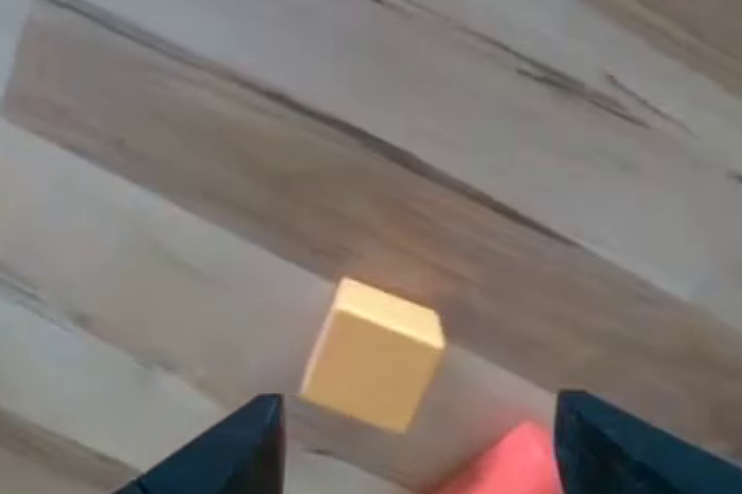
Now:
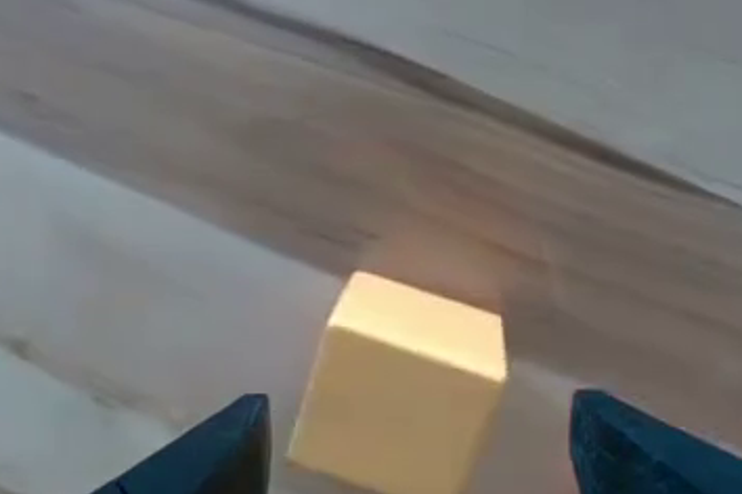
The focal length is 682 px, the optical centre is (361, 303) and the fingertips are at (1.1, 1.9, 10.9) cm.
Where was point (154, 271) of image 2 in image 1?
[197, 269]
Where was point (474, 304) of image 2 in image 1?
[418, 303]
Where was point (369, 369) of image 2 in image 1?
[361, 339]
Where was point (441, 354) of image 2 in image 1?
[406, 330]
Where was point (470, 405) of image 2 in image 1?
[422, 364]
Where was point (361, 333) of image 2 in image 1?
[358, 315]
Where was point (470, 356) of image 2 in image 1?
[423, 332]
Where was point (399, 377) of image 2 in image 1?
[380, 343]
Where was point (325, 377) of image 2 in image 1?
[330, 342]
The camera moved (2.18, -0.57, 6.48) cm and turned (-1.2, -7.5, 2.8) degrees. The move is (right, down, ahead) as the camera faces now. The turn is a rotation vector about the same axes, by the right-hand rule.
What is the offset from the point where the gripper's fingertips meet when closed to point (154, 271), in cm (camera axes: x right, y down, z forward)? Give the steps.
Same point in image 1: (197, 269)
Lens distortion: small
Without the rotation = (197, 269) rotated by (1.2, 7.5, -2.8) degrees = (287, 261)
Shift in x = 287 - 154 = 133 px
Pixels from centre = 287 - 361 = -74 px
Depth = (focal length × move right - pixels from centre × move ahead) / shift = (682 × 2.18 - (-74) × 6.48) / 133 = (1486.76 - (-479.52)) / 133 = 1966.28 / 133 = 14.8 cm
Right of the camera = (x - centre x) × depth / focal length = (154 - 361) × 14.8 / 682 = -4.5 cm
Down from the camera = (y - centre y) × depth / focal length = (271 - 303) × 14.8 / 682 = -0.7 cm
Offset = (right, down, depth) - fingertips = (-4.5, -0.7, 14.8) - (1.1, 1.9, 10.9) = (-5.6, -2.6, 3.9) cm
If I closed now, would that point be between the fingertips? no
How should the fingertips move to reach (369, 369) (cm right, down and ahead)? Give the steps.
Same point in image 1: (361, 339)
Lens distortion: small
Without the rotation = (361, 339) rotated by (1.2, 7.5, -2.8) degrees = (452, 323)
Shift in x = 452 - 369 = 83 px
Pixels from centre = 452 - 361 = 91 px
Depth = (focal length × move right - pixels from centre × move ahead) / shift = (682 × 2.18 - 91 × 6.48) / 83 = (1486.76 - 589.68) / 83 = 897.08 / 83 = 10.8 cm
Right of the camera = (x - centre x) × depth / focal length = (369 - 361) × 10.8 / 682 = 0.1 cm
Down from the camera = (y - centre y) × depth / focal length = (369 - 303) × 10.8 / 682 = 1.0 cm
Offset = (right, down, depth) - fingertips = (0.1, 1.0, 10.8) - (1.1, 1.9, 10.9) = (-1.0, -0.9, -0.1) cm
If I closed now, would that point be between the fingertips? yes
